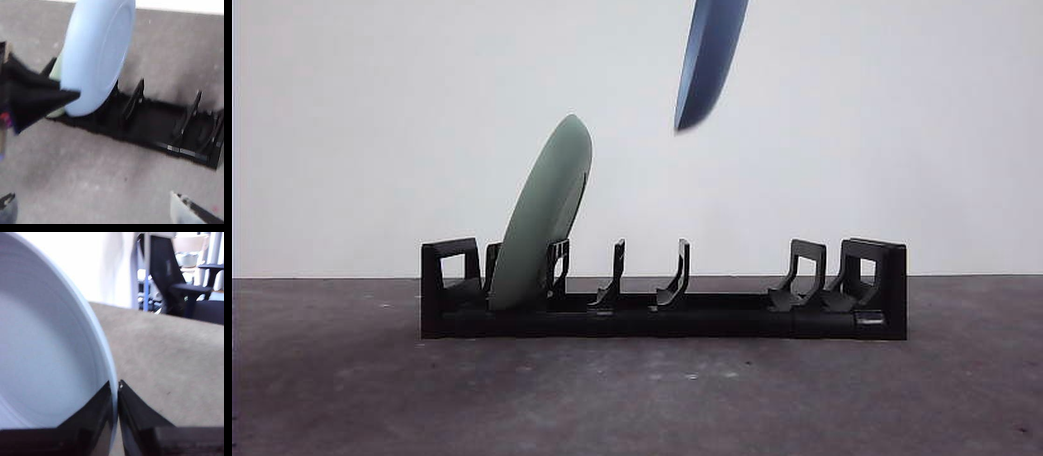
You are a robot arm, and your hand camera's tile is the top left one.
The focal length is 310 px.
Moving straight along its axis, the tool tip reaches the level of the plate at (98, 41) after 280mm.
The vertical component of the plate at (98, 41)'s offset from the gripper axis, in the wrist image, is 48mm up.
